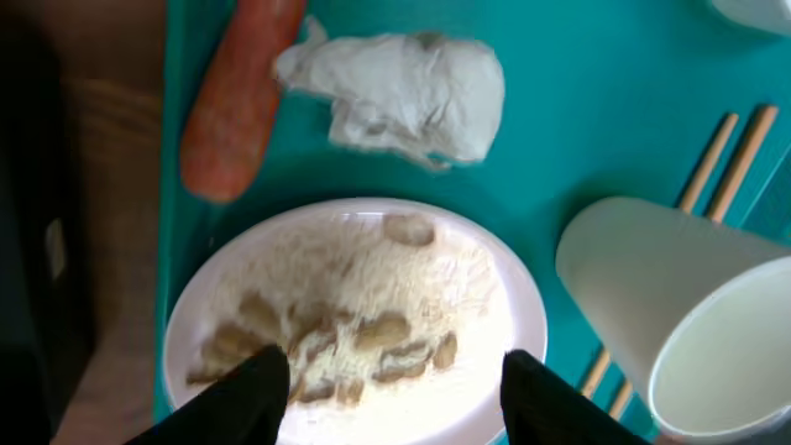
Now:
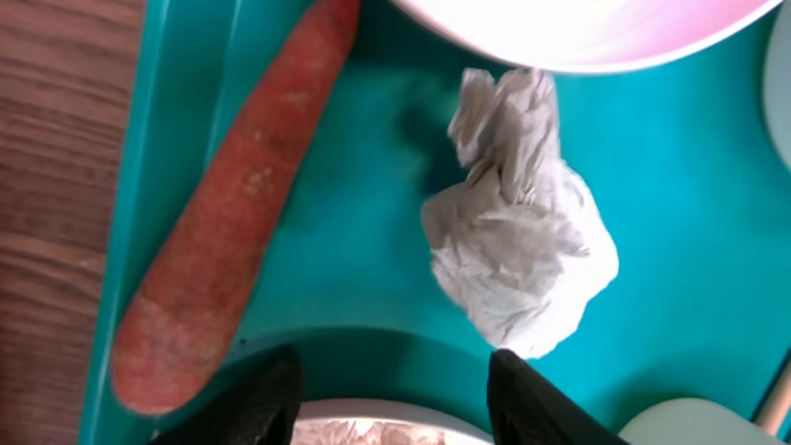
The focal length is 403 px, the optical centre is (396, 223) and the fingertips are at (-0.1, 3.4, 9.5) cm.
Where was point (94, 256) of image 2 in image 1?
[149, 92]
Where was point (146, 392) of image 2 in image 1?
[211, 180]
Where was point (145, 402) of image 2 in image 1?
[211, 189]
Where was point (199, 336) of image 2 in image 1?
[247, 137]
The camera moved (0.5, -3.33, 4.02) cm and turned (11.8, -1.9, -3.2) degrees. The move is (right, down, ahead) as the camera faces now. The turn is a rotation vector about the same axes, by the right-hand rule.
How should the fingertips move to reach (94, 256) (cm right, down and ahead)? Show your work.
Same point in image 1: (149, 92)
Lens distortion: small
Corrected for the turn = (149, 92) rotated by (-11.8, 1.9, 3.2) degrees = (183, 169)
Parallax in x = 183 − 94 = 89 px
Pixels from centre = 183 − 396 = -213 px
Depth = (focal length × move right − pixels from centre × move ahead) / parallax = (403 × 0.5 − (-213) × 4.02) / 89 = (201.5 − (-856.26)) / 89 = 1057.76 / 89 = 11.9 cm
Right of the camera ≈ -9.1 cm
Down from the camera ≈ 1.0 cm
From the fingertips = (right, down, depth) − fingertips = (-9.1, 1.0, 11.9) − (-0.1, 3.4, 9.5) = (-9.0, -2.4, 2.4) cm
Between the fingers? no
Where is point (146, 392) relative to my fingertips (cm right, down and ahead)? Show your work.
Same point in image 1: (211, 180)
Lens distortion: small
Corrected for the turn = (211, 180) rotated by (-11.8, 1.9, 3.2) degrees = (228, 254)
Parallax in y = 254 − 392 = -138 px
Pixels from centre = 254 − 223 = 31 px
Depth = (focal length × move down − pixels from centre × move ahead) / parallax = (403 × (-3.33) − 31 × 4.02) / (-138) = (-1341.99 − 124.62) / (-138) = -1466.61 / (-138) = 10.6 cm
Right of the camera = (x − centre x) × depth / focal length = (146 − 396) × 10.6 / 403 = -6.6 cm
Down from the camera = (y − centre y) × depth / focal length = (392 − 223) × 10.6 / 403 = 4.4 cm
From the fingertips = (right, down, depth) − fingertips = (-6.6, 4.4, 10.6) − (-0.1, 3.4, 9.5) = (-6.5, 1.0, 1.1) cm
Between the fingers? no
